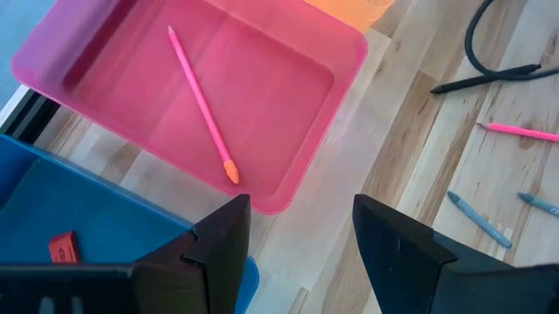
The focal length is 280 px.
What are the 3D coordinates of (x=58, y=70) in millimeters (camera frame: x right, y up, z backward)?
(-217, 87, -271)

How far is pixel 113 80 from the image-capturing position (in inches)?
11.66

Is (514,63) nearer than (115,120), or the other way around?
(115,120)

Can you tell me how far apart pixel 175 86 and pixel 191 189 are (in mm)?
112

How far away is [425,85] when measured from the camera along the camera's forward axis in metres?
0.329

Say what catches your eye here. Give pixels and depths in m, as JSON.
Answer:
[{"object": "pink pencil", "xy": [203, 107], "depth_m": 0.299}, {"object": "red eraser", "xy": [61, 247], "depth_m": 0.264}]

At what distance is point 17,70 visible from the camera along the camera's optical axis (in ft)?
0.739

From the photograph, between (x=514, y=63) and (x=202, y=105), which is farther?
(x=514, y=63)

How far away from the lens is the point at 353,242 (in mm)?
296

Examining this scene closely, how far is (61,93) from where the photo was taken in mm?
285

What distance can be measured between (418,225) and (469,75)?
340 mm

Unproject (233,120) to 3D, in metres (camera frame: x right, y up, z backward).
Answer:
(-0.051, 0.041, -0.303)

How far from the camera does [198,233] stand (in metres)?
0.071

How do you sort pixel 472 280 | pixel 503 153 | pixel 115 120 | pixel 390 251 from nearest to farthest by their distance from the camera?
pixel 472 280 < pixel 390 251 < pixel 115 120 < pixel 503 153

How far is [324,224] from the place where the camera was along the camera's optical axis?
0.973 ft

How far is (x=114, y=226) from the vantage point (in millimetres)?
277

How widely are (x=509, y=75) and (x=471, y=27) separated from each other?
74 millimetres

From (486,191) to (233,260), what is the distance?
1.122 ft
